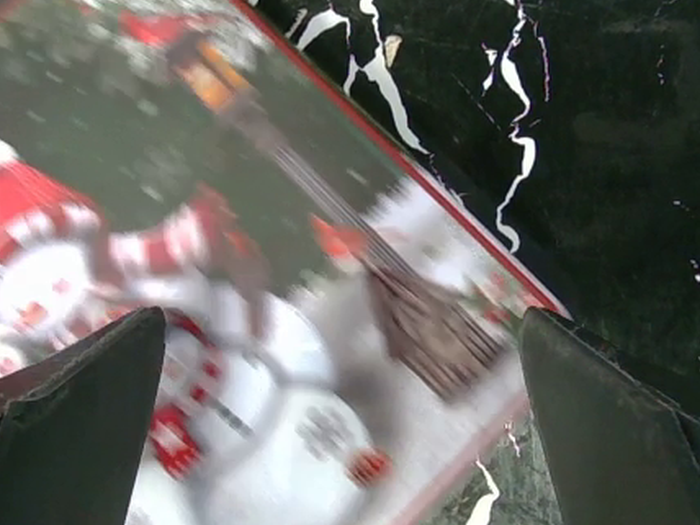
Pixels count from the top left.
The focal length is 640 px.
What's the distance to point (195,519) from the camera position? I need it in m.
0.153 m
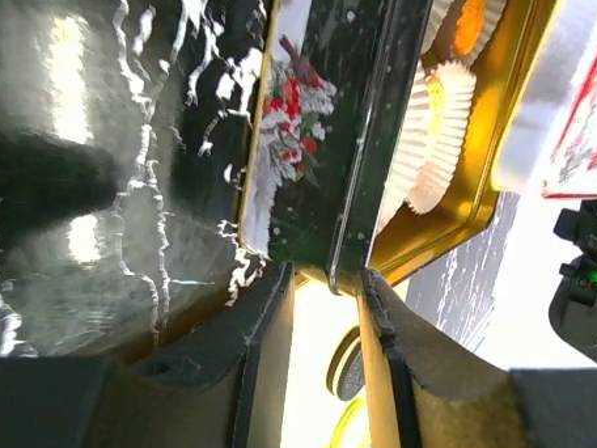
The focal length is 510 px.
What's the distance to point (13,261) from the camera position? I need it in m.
0.129 m
